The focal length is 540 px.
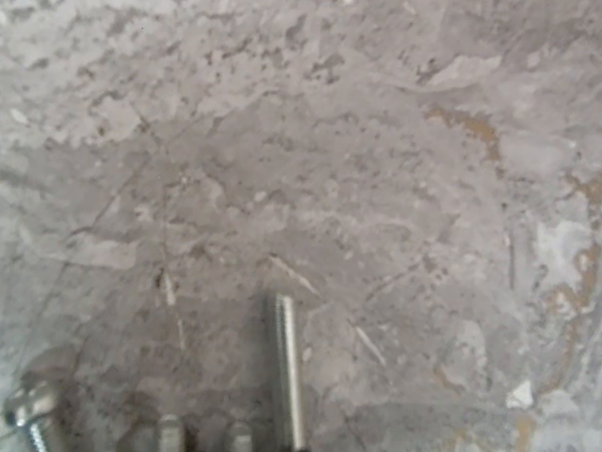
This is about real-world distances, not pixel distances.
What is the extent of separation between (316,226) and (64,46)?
5.3 centimetres

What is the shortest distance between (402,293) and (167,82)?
5.8 cm

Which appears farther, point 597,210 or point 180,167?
point 597,210

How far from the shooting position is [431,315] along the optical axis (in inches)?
4.38

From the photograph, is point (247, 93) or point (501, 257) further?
point (501, 257)

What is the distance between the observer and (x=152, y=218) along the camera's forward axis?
92mm

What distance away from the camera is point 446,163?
0.343 ft

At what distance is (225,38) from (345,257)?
0.044 m

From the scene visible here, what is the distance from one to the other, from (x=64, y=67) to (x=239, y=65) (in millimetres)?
29

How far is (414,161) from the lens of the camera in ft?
0.337

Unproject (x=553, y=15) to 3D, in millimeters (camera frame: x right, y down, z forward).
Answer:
(48, -38, 103)

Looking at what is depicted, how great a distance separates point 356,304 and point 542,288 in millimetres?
40

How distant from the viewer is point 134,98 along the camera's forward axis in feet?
0.286

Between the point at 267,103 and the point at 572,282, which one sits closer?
the point at 267,103

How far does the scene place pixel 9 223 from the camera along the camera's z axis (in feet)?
0.284

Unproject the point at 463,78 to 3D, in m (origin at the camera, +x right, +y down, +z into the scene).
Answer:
(0.030, -0.026, 0.102)

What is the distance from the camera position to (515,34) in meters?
0.102

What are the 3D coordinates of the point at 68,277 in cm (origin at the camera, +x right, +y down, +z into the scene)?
(-4.1, 0.8, 9.1)

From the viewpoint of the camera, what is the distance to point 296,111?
0.095 m

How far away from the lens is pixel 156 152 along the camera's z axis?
0.296 ft

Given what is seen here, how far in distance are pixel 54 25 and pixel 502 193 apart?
0.286 feet
